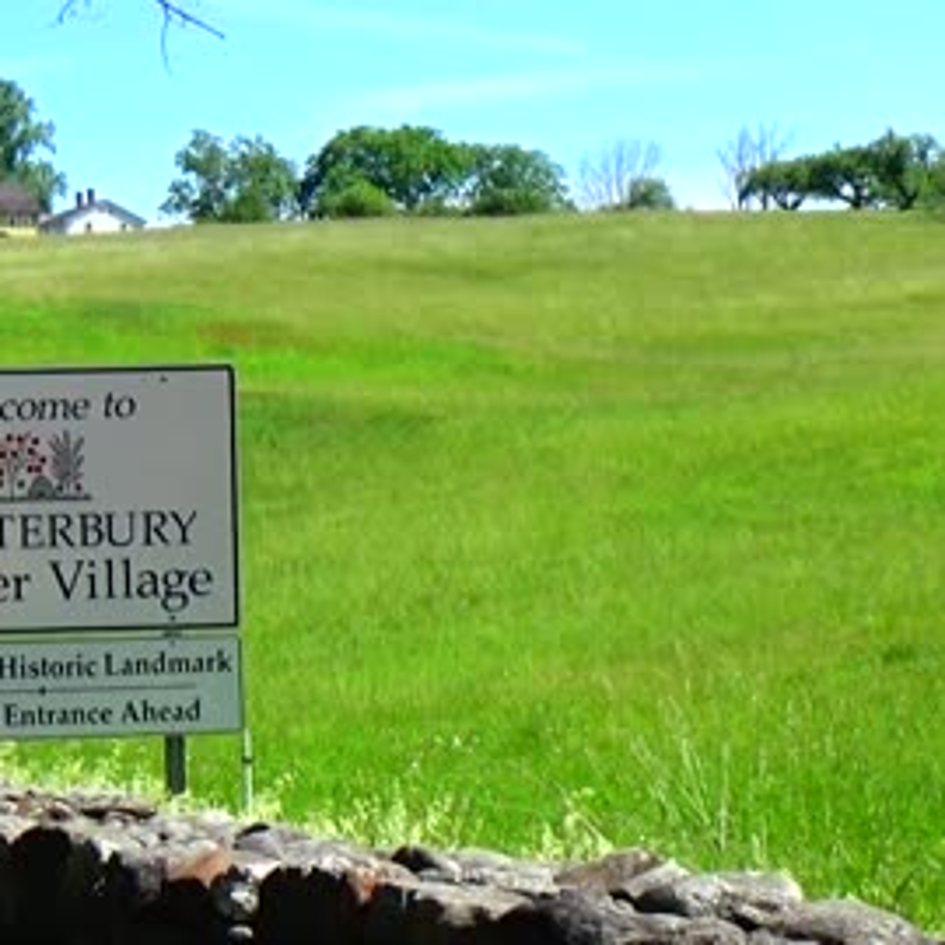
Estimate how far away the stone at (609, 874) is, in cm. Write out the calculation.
Endpoints: (559, 886), (660, 856)
True span: about 16.8 cm
Span in the image = sqrt((660 - 559)^2 + (886 - 856)^2) = 105 px
Focal length: about 2670 px
Depth = focal length * true span / span in the image = 2670 * 16.8 / 105 = 427.2 cm
